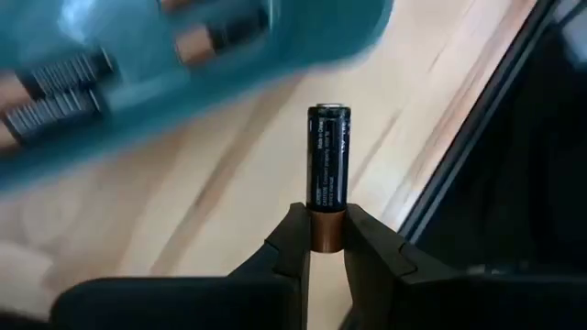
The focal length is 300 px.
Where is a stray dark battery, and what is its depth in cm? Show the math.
Position in the image: (328, 115)
Edges: (325, 252), (329, 104)
Span in the image = √((329 − 325)² + (252 − 104)²) = 148 px
True span ≈ 4.7 cm
Depth = focal length × true span ÷ span in the image = 300 × 4.7 ÷ 148 = 9.5 cm
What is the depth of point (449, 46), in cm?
20.6
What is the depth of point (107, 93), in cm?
14.1
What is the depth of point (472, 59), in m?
0.21
